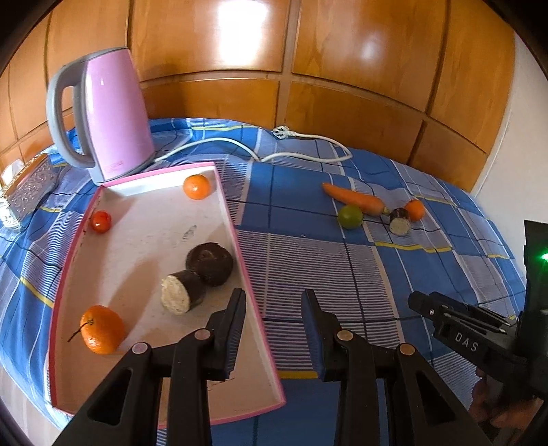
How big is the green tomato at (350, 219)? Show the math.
Actual span ≈ 3.1 cm
Edge pixels: (350, 205), (350, 229)
Apparent span = 229 - 205 = 24 px
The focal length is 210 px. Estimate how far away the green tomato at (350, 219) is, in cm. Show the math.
Distance from the camera = focal length * actual span / apparent span = 210 * 3.1 / 24 = 27.1 cm
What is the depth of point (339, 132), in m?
0.453
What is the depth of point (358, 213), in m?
0.258
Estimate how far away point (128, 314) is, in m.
0.148
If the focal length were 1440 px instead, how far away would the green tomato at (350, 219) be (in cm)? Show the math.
Distance from the camera = focal length * actual span / apparent span = 1440 * 3.1 / 24 = 186.0 cm
